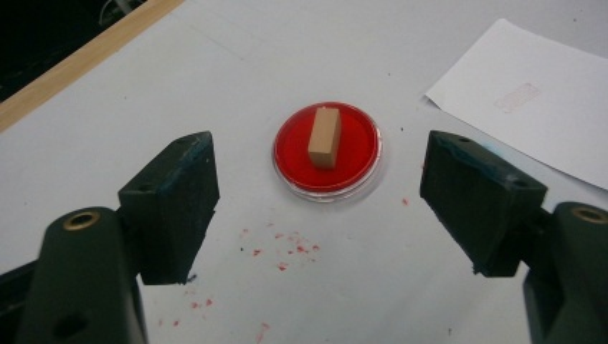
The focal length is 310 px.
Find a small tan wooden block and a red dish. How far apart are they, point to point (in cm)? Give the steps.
Small tan wooden block: at (323, 142), depth ≈ 19.9 cm
Red dish: at (313, 179), depth ≈ 21.4 cm
Gap across the image ≈ 2.5 cm
Depth gap = 21.4 − 19.9 = 1.5 cm
Straight-line distance = √(gap across the image² + depth gap²) = √(2.5² + 1.5²) = 2.9 cm
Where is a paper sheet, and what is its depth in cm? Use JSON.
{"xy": [524, 86], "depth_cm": 23.0}
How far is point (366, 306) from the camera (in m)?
0.183
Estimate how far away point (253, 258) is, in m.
0.211
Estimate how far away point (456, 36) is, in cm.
26.7
